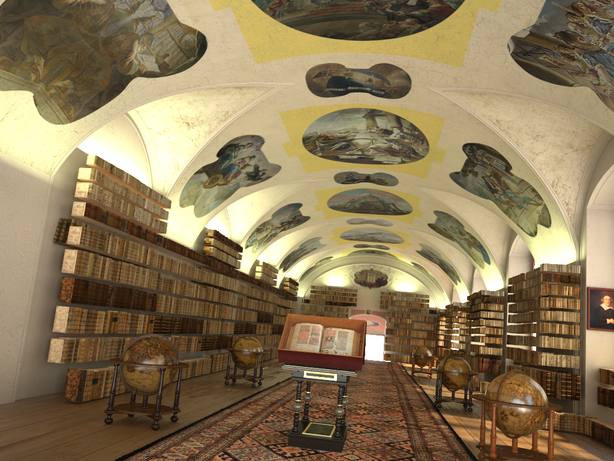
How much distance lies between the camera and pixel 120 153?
1285 centimetres

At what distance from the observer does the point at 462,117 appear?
12.8 m

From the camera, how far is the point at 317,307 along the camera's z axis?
3826 centimetres

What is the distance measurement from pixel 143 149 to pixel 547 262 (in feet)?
38.4

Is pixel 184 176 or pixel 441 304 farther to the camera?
pixel 441 304

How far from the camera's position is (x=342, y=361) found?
778 centimetres

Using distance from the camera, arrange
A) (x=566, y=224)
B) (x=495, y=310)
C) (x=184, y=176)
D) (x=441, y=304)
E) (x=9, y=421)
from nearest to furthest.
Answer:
(x=9, y=421) → (x=566, y=224) → (x=184, y=176) → (x=495, y=310) → (x=441, y=304)

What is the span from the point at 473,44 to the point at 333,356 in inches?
246

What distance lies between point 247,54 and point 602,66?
6.50m

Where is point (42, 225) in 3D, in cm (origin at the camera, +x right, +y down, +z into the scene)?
(-495, -28, 994)

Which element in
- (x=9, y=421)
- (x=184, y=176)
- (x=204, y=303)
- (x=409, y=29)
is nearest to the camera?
(x=9, y=421)

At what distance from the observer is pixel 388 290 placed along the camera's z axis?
3857 cm

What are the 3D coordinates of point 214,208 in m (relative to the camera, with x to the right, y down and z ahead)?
(-3.10, -1.09, 17.81)

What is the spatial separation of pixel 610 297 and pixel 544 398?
20.1ft

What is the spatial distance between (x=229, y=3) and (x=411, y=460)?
26.2ft

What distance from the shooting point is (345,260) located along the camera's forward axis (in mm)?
39372

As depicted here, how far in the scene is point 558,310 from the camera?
44.2 ft

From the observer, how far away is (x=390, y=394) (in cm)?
1614

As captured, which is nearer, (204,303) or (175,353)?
(175,353)

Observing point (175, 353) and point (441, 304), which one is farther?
point (441, 304)

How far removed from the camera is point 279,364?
2441 cm

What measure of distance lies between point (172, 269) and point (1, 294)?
598cm

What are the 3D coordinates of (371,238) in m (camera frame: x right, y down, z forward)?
(3.92, -0.19, 32.32)
